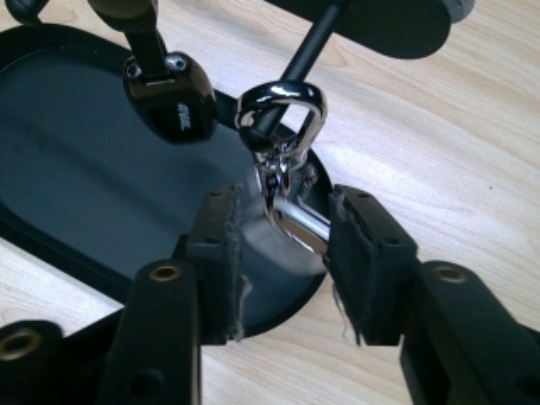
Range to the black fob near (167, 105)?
Approx. 16.5 cm

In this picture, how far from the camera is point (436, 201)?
Approx. 27.4 cm

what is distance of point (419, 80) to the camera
Approx. 28.7 cm

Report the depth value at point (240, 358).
Approx. 25.6 cm

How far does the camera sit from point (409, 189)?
Approx. 27.5 cm

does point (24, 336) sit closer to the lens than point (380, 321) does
Yes

